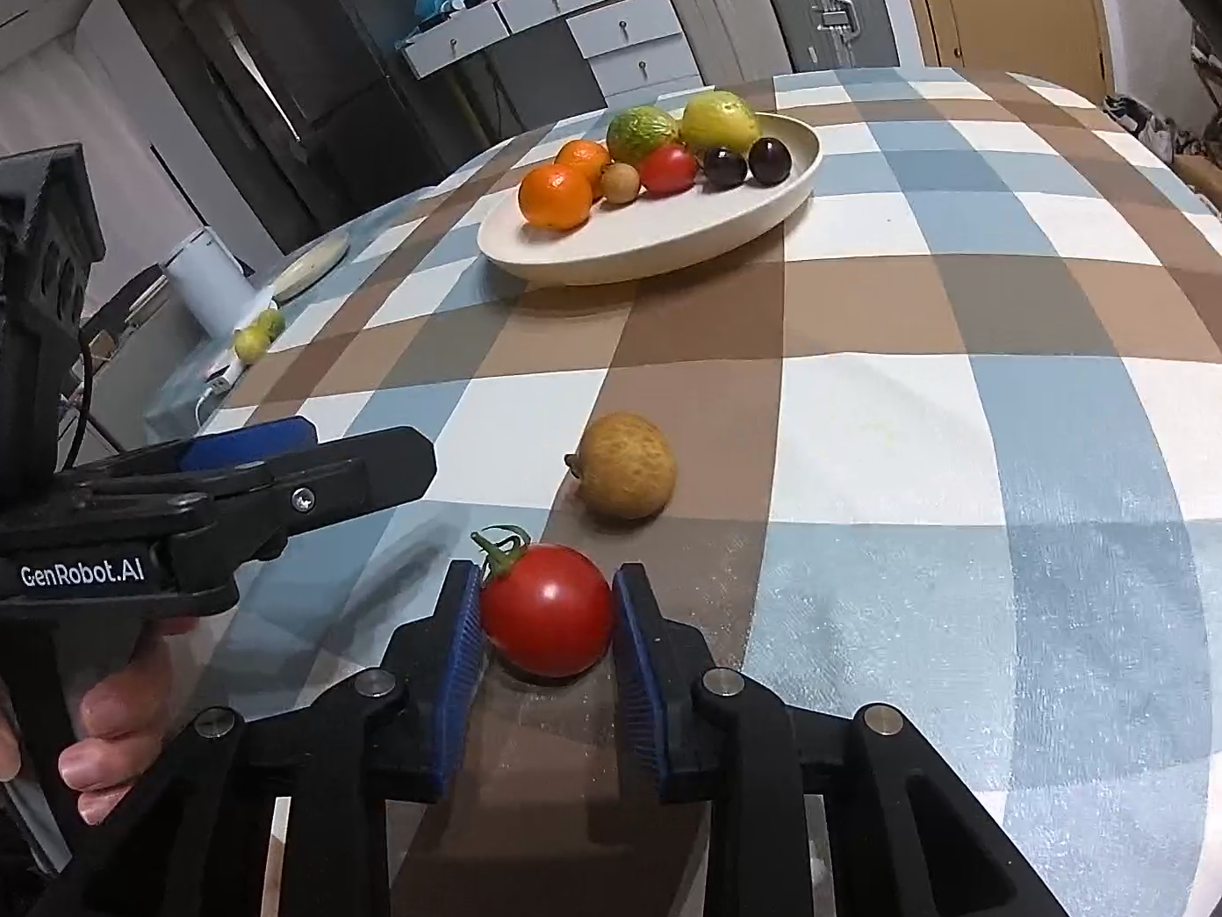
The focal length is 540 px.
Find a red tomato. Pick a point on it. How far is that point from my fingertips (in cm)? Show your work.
Where the fingertips would meet: pixel (549, 599), depth ≈ 12.9 cm
Red tomato: pixel (548, 621), depth ≈ 11.0 cm
Ahead = object depth − fingertip depth = 11.0 − 12.9 = -1.9 cm
Right of the fingertips ≈ -0.1 cm
Down from the fingertips ≈ -0.1 cm
Distance = √(ahead² + right² + down²) = √((-1.9)² + (-0.1)² + (-0.1)²) = 1.9 cm
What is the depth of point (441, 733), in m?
0.070
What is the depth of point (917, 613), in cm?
9.4
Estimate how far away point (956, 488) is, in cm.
10.6
